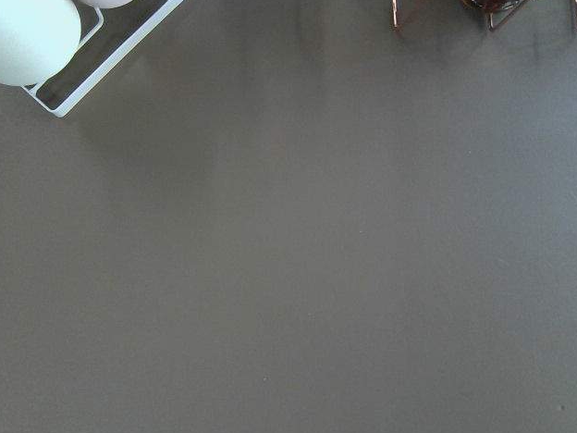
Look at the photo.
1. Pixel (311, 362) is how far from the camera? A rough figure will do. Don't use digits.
Fourteen inches
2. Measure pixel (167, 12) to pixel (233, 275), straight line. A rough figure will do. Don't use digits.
Nine inches
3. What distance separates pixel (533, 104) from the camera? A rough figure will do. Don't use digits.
Fifteen inches
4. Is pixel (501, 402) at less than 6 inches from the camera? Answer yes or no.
No
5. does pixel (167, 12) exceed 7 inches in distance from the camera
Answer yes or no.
Yes
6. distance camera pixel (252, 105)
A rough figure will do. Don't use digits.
Fifteen inches
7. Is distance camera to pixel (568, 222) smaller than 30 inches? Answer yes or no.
Yes
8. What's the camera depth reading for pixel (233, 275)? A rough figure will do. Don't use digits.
Fourteen inches
